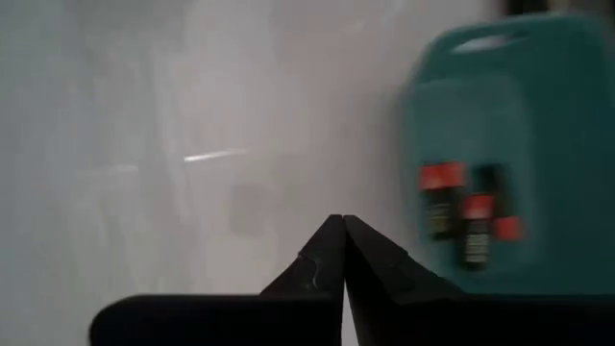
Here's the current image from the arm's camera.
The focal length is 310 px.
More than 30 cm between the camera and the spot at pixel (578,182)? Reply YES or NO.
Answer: NO
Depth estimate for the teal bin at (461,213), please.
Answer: Along the camera's viewing axis, the teal bin at (461,213) is 19.7 cm out.
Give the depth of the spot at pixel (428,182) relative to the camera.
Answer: Along the camera's viewing axis, the spot at pixel (428,182) is 19.9 cm out.
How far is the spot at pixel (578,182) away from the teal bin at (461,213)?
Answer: Taking depth into account, the spot at pixel (578,182) and the teal bin at (461,213) are 6.4 cm apart.
